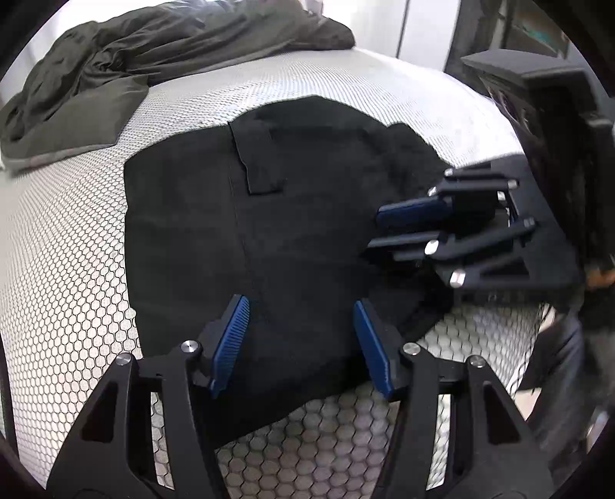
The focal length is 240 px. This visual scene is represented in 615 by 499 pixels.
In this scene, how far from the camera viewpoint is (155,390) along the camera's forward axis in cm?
5.3

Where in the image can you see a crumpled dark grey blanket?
[153,50]

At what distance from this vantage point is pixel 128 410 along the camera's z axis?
0.038m

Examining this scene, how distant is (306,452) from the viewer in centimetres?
9.3
